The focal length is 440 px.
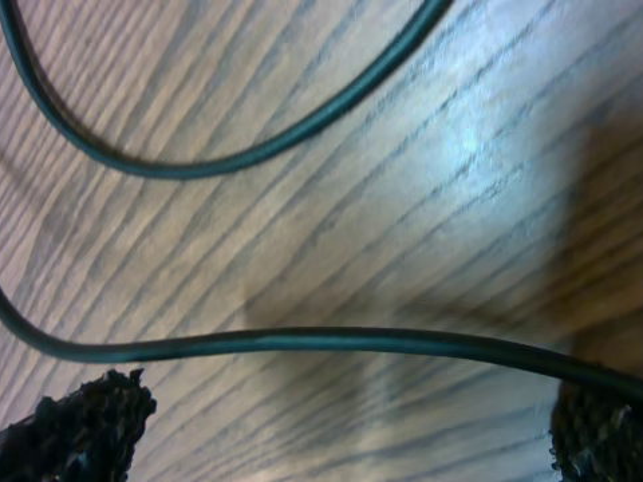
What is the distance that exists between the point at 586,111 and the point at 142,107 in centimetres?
11.4

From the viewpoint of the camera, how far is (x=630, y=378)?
0.080 meters

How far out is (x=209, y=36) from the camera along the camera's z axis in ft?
0.366

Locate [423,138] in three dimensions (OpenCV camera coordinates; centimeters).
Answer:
(2.2, -2.2, 9.2)

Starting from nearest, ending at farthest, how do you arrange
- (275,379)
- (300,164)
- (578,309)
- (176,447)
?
(578,309), (300,164), (275,379), (176,447)

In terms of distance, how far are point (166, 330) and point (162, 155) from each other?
0.057m

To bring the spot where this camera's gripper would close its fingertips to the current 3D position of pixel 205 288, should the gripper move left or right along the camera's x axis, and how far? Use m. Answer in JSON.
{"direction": "left", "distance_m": 0.042}

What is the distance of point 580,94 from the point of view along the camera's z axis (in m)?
0.076

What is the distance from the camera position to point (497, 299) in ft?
0.303

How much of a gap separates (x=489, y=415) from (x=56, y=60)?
16.1 cm

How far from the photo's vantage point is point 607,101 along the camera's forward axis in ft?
0.243

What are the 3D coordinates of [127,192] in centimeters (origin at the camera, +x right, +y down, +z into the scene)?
(-6.0, -1.5, 13.9)

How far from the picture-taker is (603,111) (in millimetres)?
75

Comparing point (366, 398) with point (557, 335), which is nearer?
point (557, 335)

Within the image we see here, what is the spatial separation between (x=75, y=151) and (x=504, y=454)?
0.504 feet

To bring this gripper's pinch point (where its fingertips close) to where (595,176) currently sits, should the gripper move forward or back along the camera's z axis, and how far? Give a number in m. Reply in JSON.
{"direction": "back", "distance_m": 0.017}

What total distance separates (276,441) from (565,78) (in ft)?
0.406

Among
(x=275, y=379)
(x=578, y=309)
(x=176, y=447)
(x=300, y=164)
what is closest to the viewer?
(x=578, y=309)

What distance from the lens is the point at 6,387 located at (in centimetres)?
20.7

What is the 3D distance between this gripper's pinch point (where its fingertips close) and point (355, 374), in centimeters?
2.1

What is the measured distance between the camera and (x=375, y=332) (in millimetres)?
106

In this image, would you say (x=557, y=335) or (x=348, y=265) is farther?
(x=348, y=265)

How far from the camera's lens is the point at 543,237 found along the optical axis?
85 mm

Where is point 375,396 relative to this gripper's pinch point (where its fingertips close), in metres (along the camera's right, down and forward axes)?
(0.007, 0.007, 0.019)

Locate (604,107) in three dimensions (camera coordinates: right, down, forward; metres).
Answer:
(0.052, -0.024, 0.075)

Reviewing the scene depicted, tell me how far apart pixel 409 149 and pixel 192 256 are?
74 millimetres

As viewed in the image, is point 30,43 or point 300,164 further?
point 30,43
